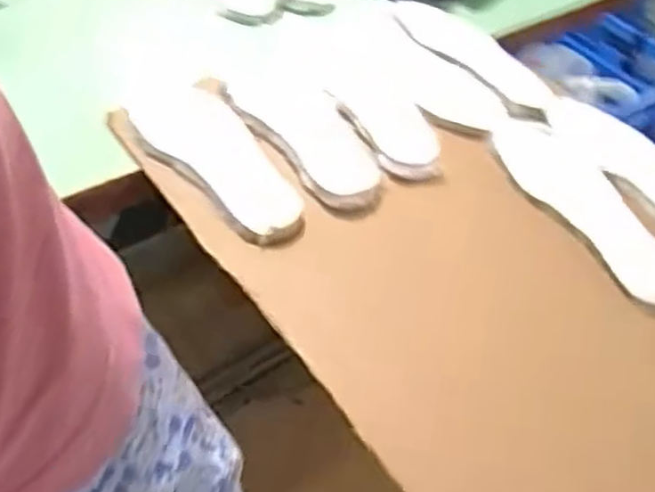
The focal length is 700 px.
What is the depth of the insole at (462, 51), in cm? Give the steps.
Edge pixels: (397, 1), (549, 107)
Physical size ≈ 25.2 cm
Apparent size = √((549 - 397)² + (107 - 1)²) = 185 px
Depth = focal length · physical size / apparent size = 700 · 25.2 / 185 = 95.4 cm
